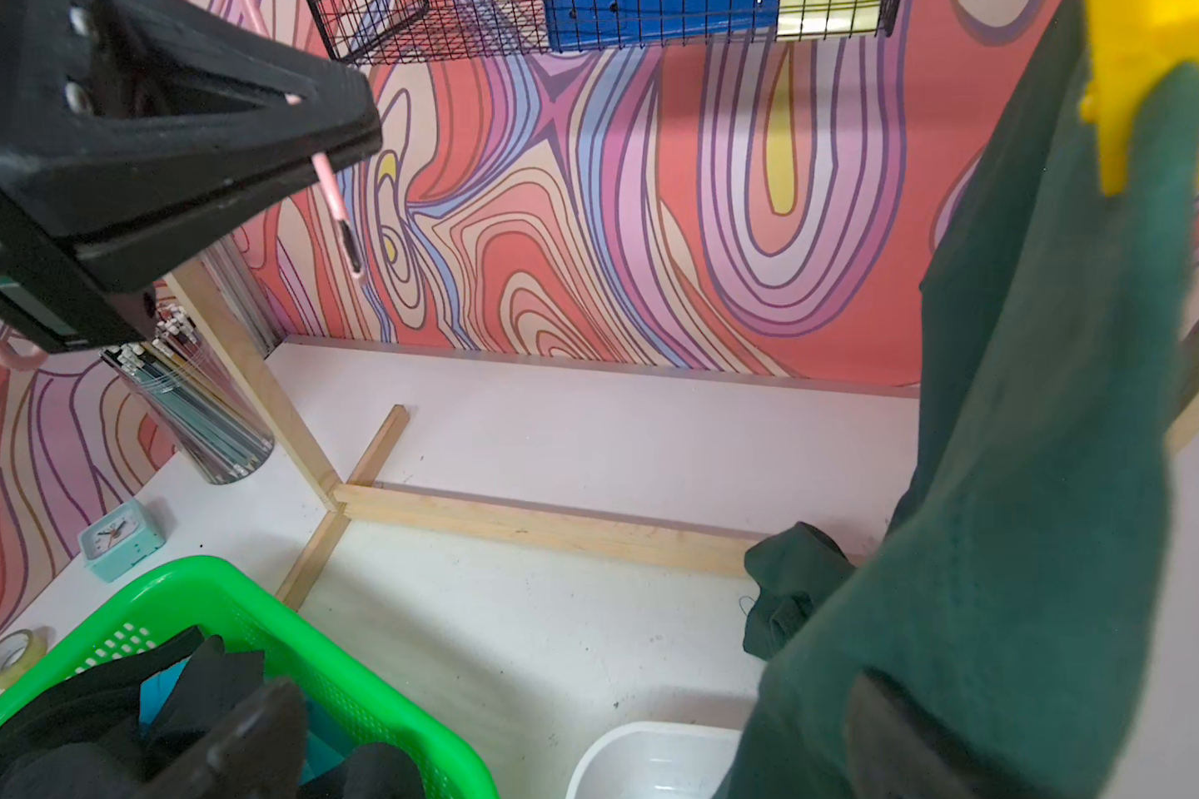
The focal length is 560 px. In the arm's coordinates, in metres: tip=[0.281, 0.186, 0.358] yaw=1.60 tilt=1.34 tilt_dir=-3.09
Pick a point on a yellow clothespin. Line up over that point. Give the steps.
Yellow clothespin: at (1156, 36)
Spot straight below the gripper: below the picture
Gap right in the picture ≈ 0.073 m
Gap up in the picture ≈ 0.035 m
Picture right, in the arm's axes = (cos(yaw), sin(yaw)) = (cos(1.60), sin(1.60)) = (-0.029, 1.000)
Picture up, in the arm's axes = (-sin(yaw), cos(yaw)) = (-1.000, -0.029)
Move = gap right * picture right + gap up * picture up = 0.073 * (-0.029, 1.000) + 0.035 * (-1.000, -0.029) = (-0.037, 0.072) m
Goal = tip + move = (0.281, 0.186) + (-0.037, 0.072) = (0.244, 0.258) m
Length of the move = sqrt((-0.037)^2 + 0.072^2) = 0.081 m
Lined up already (within 0.02 m)? 0.081 >= 0.02, so no
